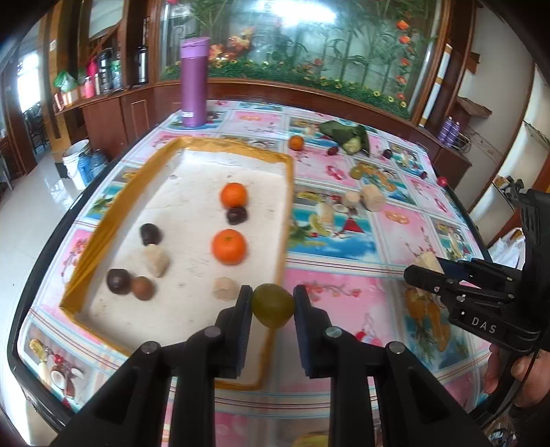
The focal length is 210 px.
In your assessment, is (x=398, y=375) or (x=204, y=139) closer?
(x=398, y=375)

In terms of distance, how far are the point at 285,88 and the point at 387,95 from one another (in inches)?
27.27

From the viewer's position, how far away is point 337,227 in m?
0.27

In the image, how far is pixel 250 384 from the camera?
117 mm

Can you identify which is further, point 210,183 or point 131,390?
point 210,183

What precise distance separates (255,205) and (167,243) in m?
0.12

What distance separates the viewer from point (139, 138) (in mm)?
352

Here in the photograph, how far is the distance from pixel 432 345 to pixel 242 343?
0.782 ft

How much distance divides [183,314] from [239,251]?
79mm

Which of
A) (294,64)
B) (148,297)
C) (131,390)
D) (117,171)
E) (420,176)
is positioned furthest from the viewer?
(294,64)

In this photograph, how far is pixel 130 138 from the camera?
1100mm

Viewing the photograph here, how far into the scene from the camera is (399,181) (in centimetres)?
39.6

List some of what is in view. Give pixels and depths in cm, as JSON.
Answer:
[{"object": "plum", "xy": [150, 234], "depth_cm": 19.8}, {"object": "cane chunk", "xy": [156, 260], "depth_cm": 17.5}, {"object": "flask", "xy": [195, 83], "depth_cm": 34.4}, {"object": "tray", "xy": [103, 241], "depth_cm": 16.8}, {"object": "table", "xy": [344, 292], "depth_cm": 20.8}]

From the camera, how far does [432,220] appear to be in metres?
0.32

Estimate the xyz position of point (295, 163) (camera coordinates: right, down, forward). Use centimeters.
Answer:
(4.1, -13.1, 35.8)

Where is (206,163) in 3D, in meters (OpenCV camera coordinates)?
(-0.104, -0.116, 0.309)

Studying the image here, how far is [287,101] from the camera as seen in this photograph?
107.5 centimetres

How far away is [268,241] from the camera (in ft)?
0.77
